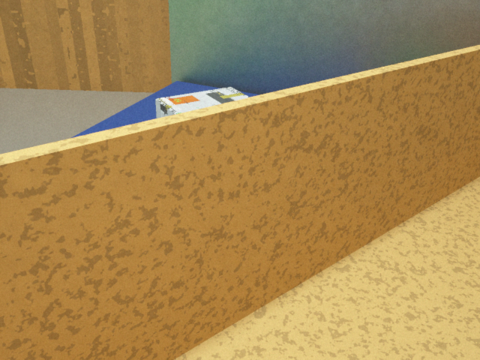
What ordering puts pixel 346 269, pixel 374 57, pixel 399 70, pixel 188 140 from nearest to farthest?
pixel 188 140 → pixel 399 70 → pixel 346 269 → pixel 374 57

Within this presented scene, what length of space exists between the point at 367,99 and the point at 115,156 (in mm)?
131

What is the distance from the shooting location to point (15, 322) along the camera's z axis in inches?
5.36

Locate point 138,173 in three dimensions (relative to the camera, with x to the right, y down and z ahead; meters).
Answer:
(-0.034, -0.002, 0.142)

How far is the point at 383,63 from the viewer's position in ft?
1.568

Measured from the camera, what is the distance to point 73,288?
0.477 ft

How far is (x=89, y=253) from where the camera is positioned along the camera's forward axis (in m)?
0.143

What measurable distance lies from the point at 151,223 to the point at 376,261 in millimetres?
165

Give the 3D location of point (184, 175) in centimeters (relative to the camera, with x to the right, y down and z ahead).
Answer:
(-2.0, -0.2, 15.6)

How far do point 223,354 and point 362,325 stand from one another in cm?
7.4

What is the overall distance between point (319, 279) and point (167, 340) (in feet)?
0.327

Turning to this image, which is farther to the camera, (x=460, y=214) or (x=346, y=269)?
(x=460, y=214)

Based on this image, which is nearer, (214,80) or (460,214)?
(460,214)

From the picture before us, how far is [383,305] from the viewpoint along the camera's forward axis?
0.767 feet

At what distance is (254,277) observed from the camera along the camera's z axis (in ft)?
0.697

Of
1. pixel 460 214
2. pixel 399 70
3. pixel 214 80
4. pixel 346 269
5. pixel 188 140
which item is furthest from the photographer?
pixel 214 80

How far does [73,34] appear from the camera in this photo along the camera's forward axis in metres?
3.034

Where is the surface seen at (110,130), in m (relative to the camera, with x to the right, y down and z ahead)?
(-0.041, -0.016, 0.135)

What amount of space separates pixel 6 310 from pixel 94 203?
0.138 ft

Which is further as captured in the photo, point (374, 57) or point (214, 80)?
point (214, 80)

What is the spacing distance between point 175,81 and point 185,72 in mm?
21

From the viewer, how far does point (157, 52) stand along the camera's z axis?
10.221 feet

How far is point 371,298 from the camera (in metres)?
0.238
